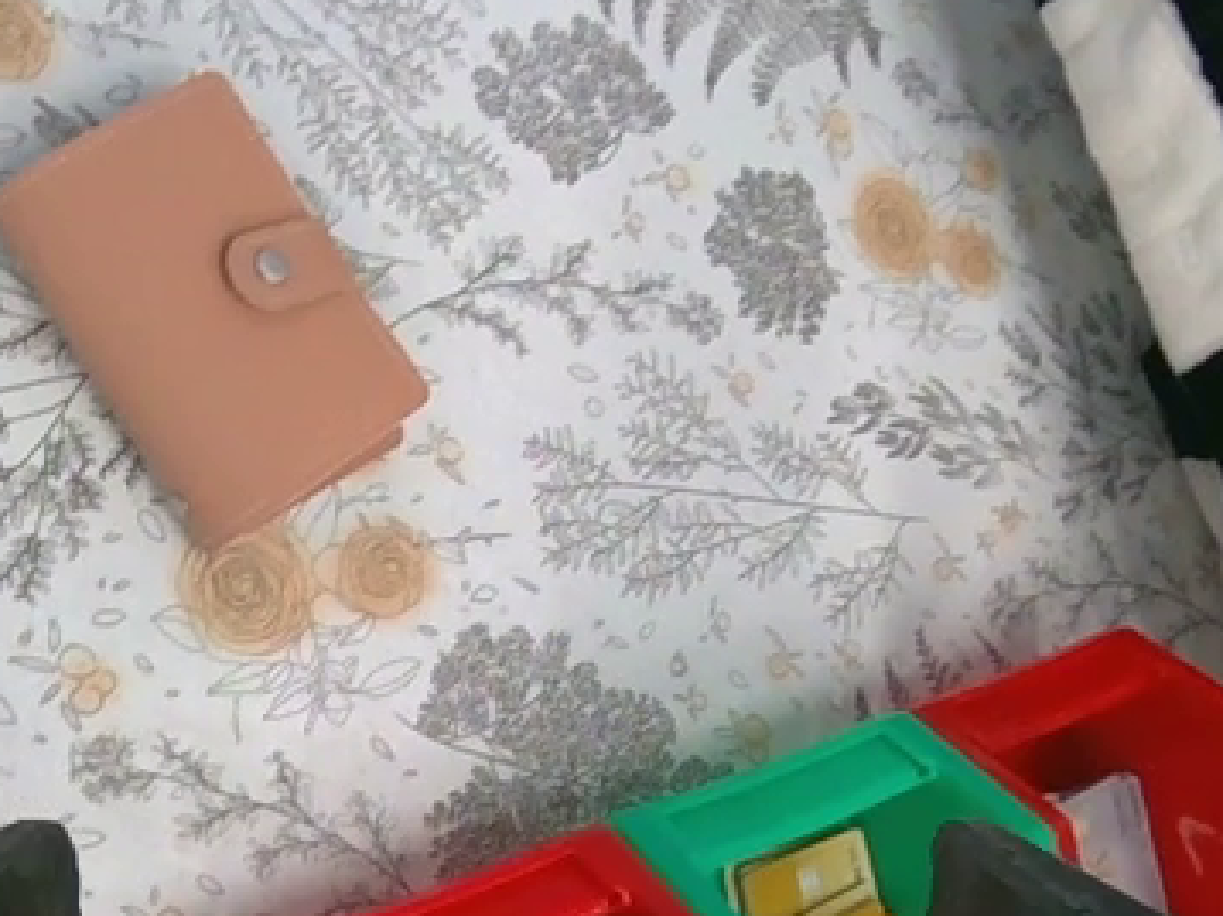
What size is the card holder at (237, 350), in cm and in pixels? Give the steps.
Real size ≈ 10.6 cm
Edge pixels: (96, 128), (324, 486)
Size in the image = √((324 − 96)² + (486 − 128)²) = 424 px
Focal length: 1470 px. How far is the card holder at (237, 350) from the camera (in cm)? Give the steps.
Distance from the camera = focal length × real size ÷ size in the image = 1470 × 10.6 ÷ 424 = 36.8 cm
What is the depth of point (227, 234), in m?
0.383
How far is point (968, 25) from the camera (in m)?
0.579
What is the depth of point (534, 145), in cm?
46.8
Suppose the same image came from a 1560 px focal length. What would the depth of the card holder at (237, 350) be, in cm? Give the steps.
Distance from the camera = focal length × real size ÷ size in the image = 1560 × 10.6 ÷ 424 = 39.0 cm
